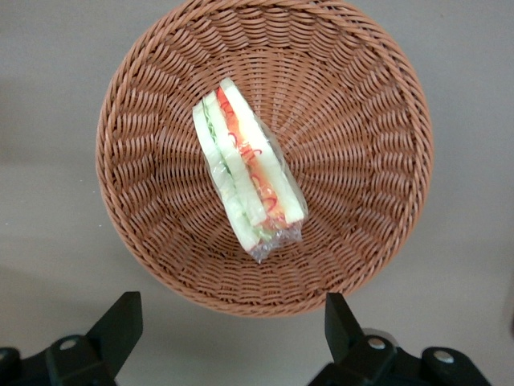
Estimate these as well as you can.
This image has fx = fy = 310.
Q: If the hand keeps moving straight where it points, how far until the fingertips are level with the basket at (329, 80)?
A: The approach depth from the fingertips to the basket at (329, 80) is about 15.0 centimetres.
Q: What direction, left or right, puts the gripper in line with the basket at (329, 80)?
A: Relative to the gripper, the basket at (329, 80) is on the right.
